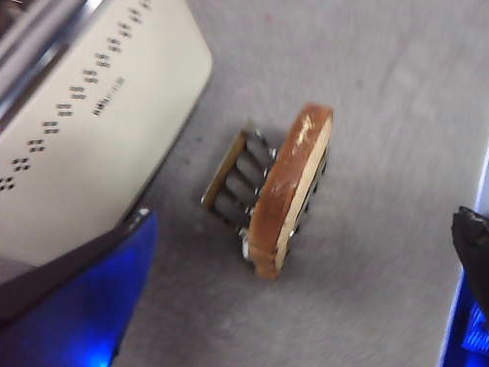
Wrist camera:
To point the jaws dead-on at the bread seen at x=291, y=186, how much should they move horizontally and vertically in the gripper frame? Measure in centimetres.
Left 0.9 cm, then down 4.2 cm.
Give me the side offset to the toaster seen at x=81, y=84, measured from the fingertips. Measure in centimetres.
Left 14.3 cm.
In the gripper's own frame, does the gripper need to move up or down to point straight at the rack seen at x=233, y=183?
Down.
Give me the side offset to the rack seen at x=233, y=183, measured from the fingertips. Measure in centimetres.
Left 6.1 cm.
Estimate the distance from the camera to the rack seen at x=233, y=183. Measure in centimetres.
About 36.2 cm.
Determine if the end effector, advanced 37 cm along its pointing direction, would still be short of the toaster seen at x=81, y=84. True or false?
False.
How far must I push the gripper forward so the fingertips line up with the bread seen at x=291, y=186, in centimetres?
About 10.6 cm.
